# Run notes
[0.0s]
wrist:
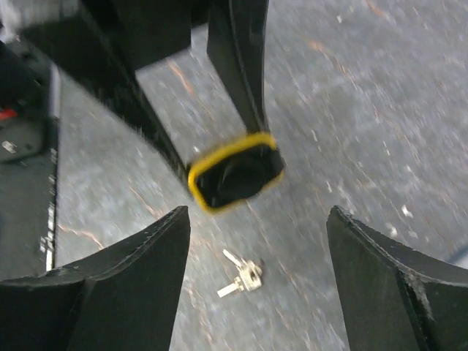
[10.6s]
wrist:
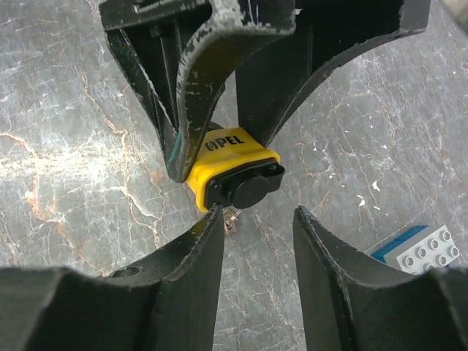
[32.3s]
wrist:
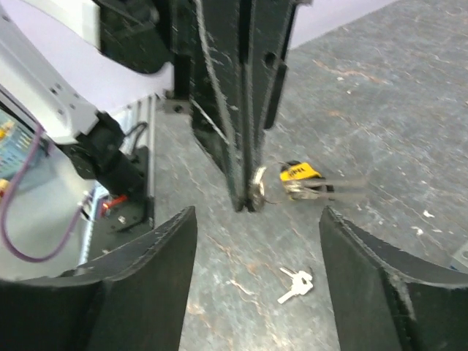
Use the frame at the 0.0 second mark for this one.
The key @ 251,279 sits 6.3 inches from the gripper's fingertips.
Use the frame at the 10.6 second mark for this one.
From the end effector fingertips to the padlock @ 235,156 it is 1.3 inches.
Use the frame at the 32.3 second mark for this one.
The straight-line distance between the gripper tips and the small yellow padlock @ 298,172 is 11.2 inches.
